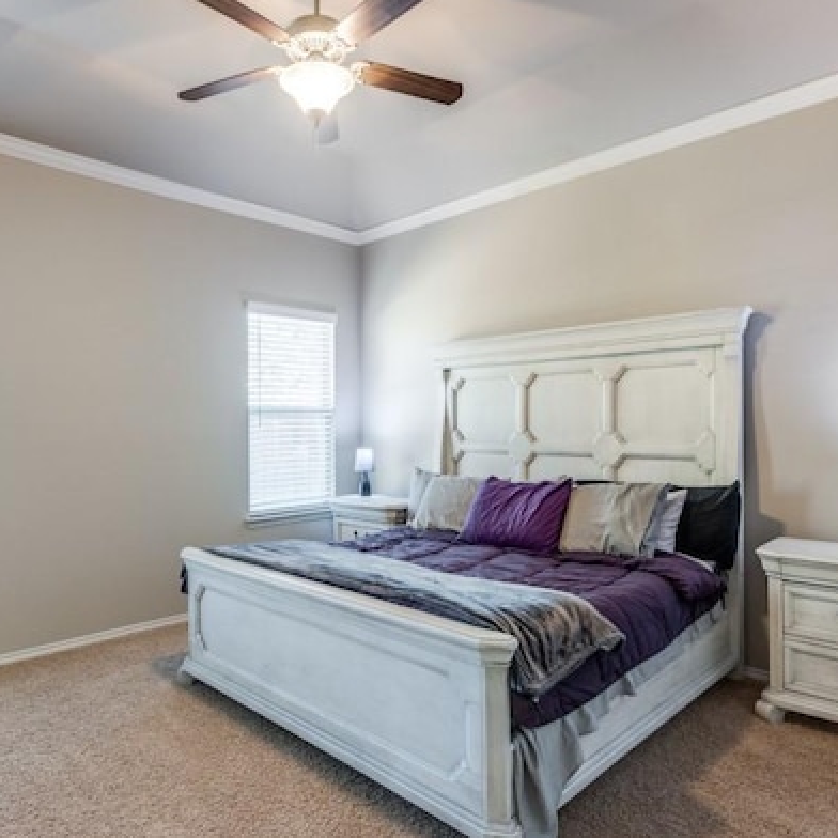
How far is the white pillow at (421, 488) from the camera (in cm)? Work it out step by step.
Opposite edges: (434, 472), (410, 517)
True size: about 32.6 cm
Size in pixels = sqrt((434 - 410)^2 + (517 - 472)^2) = 51 px
Focal length: about 670 px
Depth = focal length * true size / size in pixels = 670 * 32.6 / 51 = 428.3 cm
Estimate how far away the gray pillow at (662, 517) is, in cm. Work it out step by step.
Opposite edges: (671, 488), (656, 553)
True size: about 32.3 cm
Size in pixels = sqrt((671 - 656)^2 + (553 - 488)^2) = 67 px
Depth = focal length * true size / size in pixels = 670 * 32.3 / 67 = 323.0 cm
